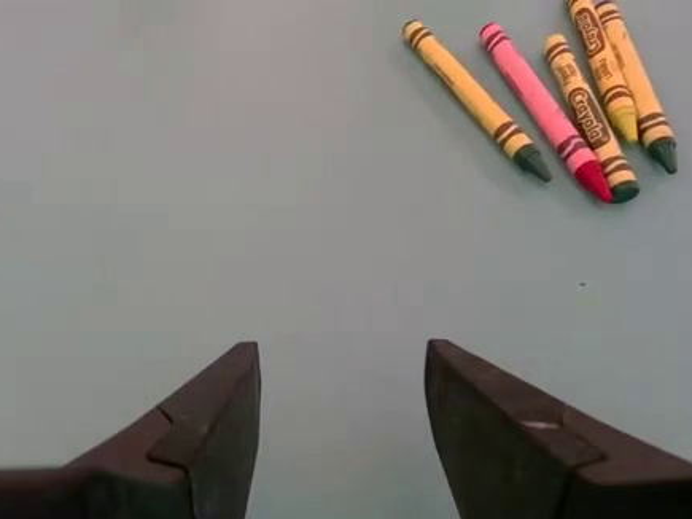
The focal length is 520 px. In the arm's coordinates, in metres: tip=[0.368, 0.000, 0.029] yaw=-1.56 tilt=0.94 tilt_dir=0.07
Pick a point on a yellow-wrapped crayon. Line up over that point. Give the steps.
Yellow-wrapped crayon: pixel (616, 94)
Going straight down, the gripper lands at: (343, 420)
Offset right in the image: about 0.105 m
Offset up in the image: about 0.116 m
Image right, in the arm's axes = (cos(yaw), sin(yaw)) = (cos(-1.56), sin(-1.56)) = (0.011, -1.000)
Image up, in the arm's axes = (-sin(yaw), cos(yaw)) = (1.000, 0.011)
Move = offset right * image right + offset up * image up = 0.105 * (0.011, -1.000) + 0.116 * (1.000, 0.011) = (0.117, -0.104) m
Goal = tip + move = (0.368, 0.000) + (0.117, -0.104) = (0.485, -0.104) m
Length of the move = sqrt(0.117^2 + (-0.104)^2) = 0.157 m
Lined up already (within 0.02 m)? 0.157 >= 0.02, so no
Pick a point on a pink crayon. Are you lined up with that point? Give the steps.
Pink crayon: pixel (562, 136)
Going straight down, the gripper lands at: (343, 420)
Offset right in the image: about 0.080 m
Offset up in the image: about 0.095 m
Image right, in the arm's axes = (cos(yaw), sin(yaw)) = (cos(-1.56), sin(-1.56)) = (0.011, -1.000)
Image up, in the arm's axes = (-sin(yaw), cos(yaw)) = (1.000, 0.011)
Move = offset right * image right + offset up * image up = 0.080 * (0.011, -1.000) + 0.095 * (1.000, 0.011) = (0.096, -0.079) m
Goal = tip + move = (0.368, 0.000) + (0.096, -0.079) = (0.464, -0.079) m
Length of the move = sqrt(0.096^2 + (-0.079)^2) = 0.124 m
Lined up (within 0.02 m)? 0.124 >= 0.02, so no
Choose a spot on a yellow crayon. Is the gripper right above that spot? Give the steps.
Yellow crayon: pixel (587, 112)
Going straight down, the gripper lands at: (343, 420)
Offset right in the image: about 0.092 m
Offset up in the image: about 0.107 m
Image right, in the arm's axes = (cos(yaw), sin(yaw)) = (cos(-1.56), sin(-1.56)) = (0.011, -1.000)
Image up, in the arm's axes = (-sin(yaw), cos(yaw)) = (1.000, 0.011)
Move = offset right * image right + offset up * image up = 0.092 * (0.011, -1.000) + 0.107 * (1.000, 0.011) = (0.108, -0.091) m
Goal = tip + move = (0.368, 0.000) + (0.108, -0.091) = (0.476, -0.091) m
Length of the move = sqrt(0.108^2 + (-0.091)^2) = 0.141 m
Lined up (within 0.02 m)? 0.141 >= 0.02, so no
